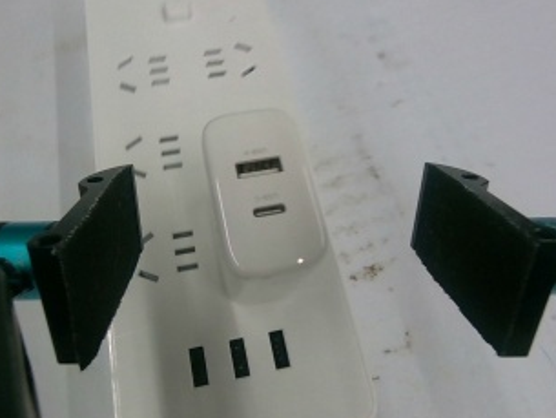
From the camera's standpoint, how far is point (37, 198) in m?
0.17

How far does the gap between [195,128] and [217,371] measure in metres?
0.10

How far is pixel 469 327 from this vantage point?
0.18m

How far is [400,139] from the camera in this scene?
0.685 ft

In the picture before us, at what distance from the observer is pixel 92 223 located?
7.9 centimetres

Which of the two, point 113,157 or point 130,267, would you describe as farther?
point 113,157

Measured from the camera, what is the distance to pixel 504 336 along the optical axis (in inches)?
3.19

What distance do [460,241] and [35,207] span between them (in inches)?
6.75

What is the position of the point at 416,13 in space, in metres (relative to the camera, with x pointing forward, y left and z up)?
(0.244, -0.082, 0.117)

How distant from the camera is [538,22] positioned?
25.2cm

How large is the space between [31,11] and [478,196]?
0.809 ft

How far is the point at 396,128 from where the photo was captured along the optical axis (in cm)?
21.1

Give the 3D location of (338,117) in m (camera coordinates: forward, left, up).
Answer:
(0.209, -0.031, 0.047)

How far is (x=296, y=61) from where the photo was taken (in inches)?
8.68

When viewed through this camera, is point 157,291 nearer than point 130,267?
No

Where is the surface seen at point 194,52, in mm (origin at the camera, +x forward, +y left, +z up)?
(178, 38, 71)

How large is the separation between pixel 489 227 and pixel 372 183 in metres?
0.11

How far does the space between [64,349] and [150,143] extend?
10.3 centimetres

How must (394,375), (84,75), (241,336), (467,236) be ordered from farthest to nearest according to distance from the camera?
(84,75) > (394,375) > (241,336) > (467,236)

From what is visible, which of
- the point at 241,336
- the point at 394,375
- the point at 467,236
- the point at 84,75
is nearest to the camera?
the point at 467,236

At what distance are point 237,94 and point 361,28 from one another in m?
0.11

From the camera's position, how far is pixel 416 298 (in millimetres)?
179

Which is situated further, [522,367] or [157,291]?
[522,367]
